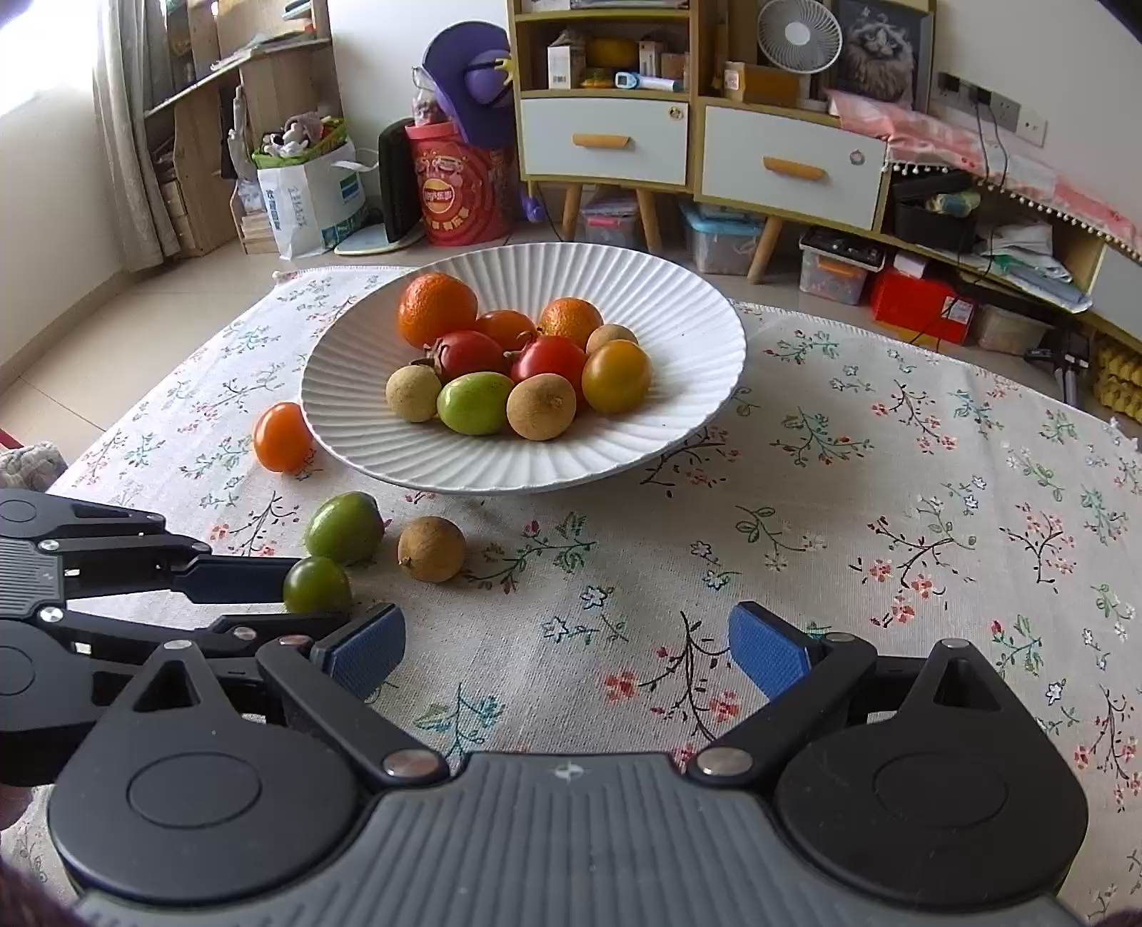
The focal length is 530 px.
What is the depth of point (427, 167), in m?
1.102
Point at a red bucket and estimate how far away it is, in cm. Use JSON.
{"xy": [465, 185], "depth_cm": 112.7}
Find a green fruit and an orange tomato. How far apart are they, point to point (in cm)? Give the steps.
Green fruit: at (473, 403), depth: about 20.9 cm
Orange tomato: at (283, 442), depth: about 22.8 cm
Gap in the image plane: about 9.9 cm
Depth gap = 22.8 - 20.9 = 1.9 cm
Straight-line distance = sqrt(gap in the image plane^2 + depth gap^2) = sqrt(9.9^2 + 1.9^2) = 10.1 cm
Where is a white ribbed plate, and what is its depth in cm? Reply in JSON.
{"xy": [687, 326], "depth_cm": 24.4}
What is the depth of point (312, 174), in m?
1.147
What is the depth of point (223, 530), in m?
0.214
